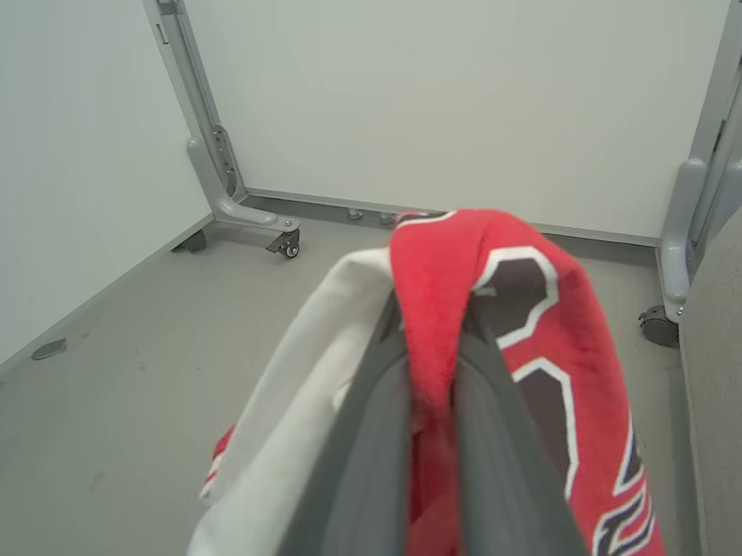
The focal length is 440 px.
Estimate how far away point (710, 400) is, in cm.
41.2
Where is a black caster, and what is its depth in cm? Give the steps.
Location: (661, 331)
Opposite edges: (646, 311), (673, 346)
Apparent span = sqrt((673 - 646)^2 + (346 - 311)^2) = 44 px
Real span: about 6.6 cm
Depth = focal length * real span / apparent span = 440 * 6.6 / 44 = 66.0 cm
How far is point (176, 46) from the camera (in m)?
0.87
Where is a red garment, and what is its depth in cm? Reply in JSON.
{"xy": [471, 252], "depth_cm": 9.8}
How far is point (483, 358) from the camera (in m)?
0.08
